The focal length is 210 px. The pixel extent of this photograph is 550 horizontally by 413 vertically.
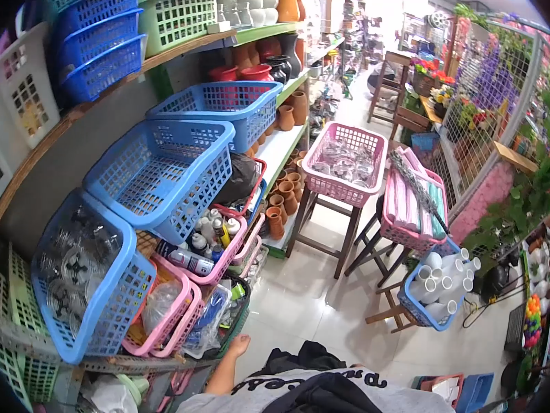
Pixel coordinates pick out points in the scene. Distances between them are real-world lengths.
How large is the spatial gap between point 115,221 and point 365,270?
149.1cm

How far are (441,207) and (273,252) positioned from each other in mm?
1105

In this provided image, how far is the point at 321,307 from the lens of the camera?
127.6cm

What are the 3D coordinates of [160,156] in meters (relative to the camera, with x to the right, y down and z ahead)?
(-0.394, -0.171, 0.629)

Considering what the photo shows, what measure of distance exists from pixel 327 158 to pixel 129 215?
835 millimetres

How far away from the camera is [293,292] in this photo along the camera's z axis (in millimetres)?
1385

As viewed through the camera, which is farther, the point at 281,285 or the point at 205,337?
the point at 281,285

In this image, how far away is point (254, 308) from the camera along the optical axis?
134.0 centimetres

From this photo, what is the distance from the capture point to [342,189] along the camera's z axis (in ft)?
2.52

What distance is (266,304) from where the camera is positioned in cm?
135.9

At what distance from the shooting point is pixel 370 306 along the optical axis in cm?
120.0

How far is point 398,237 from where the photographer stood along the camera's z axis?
2.485ft

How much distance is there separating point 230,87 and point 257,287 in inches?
48.44

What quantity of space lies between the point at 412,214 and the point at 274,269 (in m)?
1.04

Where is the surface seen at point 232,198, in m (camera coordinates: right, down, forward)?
(-0.172, -0.033, 0.831)

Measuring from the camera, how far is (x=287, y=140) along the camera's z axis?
4.442 ft

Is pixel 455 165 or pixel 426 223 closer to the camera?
pixel 426 223

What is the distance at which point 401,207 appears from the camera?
0.71 meters

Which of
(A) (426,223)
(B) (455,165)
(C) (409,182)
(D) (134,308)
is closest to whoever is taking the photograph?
(D) (134,308)

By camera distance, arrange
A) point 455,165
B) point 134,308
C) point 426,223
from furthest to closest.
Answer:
point 455,165 → point 426,223 → point 134,308

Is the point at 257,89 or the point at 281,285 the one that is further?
the point at 281,285

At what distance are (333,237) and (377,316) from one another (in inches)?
27.09

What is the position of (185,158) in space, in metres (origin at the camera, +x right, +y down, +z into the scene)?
(-0.280, -0.148, 0.605)
